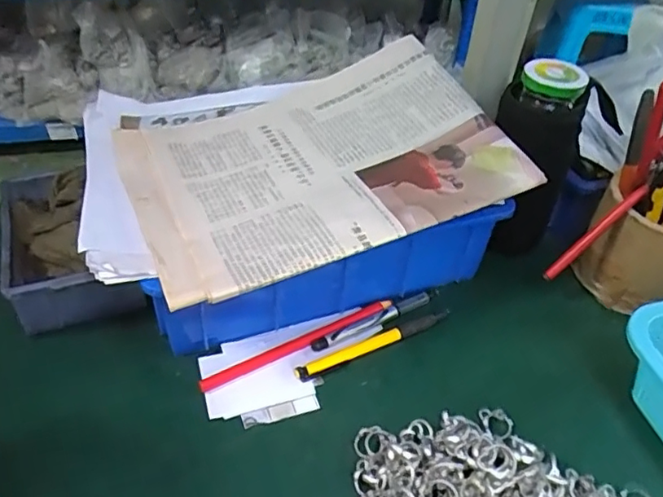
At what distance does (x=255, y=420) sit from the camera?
39.4 cm

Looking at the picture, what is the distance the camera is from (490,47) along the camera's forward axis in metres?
0.458

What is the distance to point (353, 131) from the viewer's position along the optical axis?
1.526 feet

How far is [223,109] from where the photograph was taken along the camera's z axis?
53.3 cm

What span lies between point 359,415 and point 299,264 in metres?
0.121

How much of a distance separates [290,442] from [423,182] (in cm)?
20.5

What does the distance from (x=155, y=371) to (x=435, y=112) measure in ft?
0.977

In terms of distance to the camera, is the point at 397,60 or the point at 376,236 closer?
the point at 376,236

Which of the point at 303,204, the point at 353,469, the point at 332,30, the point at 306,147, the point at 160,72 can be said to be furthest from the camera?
the point at 160,72

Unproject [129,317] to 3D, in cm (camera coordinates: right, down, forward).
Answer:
(-16.4, 5.6, 46.2)

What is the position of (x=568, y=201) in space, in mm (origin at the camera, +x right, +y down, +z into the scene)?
(215, -43, 517)

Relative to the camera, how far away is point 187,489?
35.7cm

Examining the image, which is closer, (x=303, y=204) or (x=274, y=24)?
(x=303, y=204)

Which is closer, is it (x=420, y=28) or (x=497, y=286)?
(x=497, y=286)

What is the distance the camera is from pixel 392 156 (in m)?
0.444

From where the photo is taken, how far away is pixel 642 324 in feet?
1.262

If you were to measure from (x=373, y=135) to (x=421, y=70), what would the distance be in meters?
0.075

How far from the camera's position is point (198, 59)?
2226 mm

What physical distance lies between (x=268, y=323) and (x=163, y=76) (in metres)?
2.255

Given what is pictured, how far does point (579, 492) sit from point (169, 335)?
30.6 centimetres

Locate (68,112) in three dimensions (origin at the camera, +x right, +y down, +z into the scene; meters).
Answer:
(-1.226, -0.635, 2.651)

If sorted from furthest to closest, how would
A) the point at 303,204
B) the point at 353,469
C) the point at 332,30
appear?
1. the point at 332,30
2. the point at 303,204
3. the point at 353,469

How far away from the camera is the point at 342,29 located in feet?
6.074
